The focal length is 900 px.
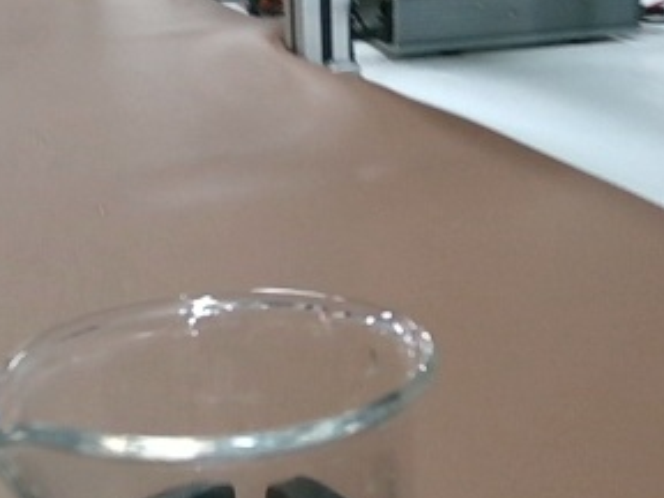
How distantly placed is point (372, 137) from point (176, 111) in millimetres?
147

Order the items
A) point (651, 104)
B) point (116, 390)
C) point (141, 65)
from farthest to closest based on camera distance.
point (141, 65)
point (651, 104)
point (116, 390)

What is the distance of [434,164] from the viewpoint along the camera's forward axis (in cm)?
48.9

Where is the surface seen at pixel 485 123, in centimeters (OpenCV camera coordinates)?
(10.2, -8.5, 59.3)

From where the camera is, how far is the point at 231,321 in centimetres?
16.6

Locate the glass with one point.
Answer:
[204, 455]

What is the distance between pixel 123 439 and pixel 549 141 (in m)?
0.476

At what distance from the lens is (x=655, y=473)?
0.839 ft

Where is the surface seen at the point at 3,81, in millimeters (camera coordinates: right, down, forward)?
(-262, -134, 696)

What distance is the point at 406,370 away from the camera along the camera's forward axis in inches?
5.75

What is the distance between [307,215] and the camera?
1.414 feet

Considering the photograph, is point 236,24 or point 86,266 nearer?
point 86,266

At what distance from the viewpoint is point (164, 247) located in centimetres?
40.3

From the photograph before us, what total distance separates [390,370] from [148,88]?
0.546 metres

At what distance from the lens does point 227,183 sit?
47.4 cm

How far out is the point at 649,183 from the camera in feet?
1.597

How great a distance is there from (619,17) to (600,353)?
1.884 ft

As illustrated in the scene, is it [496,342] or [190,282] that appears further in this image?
[190,282]
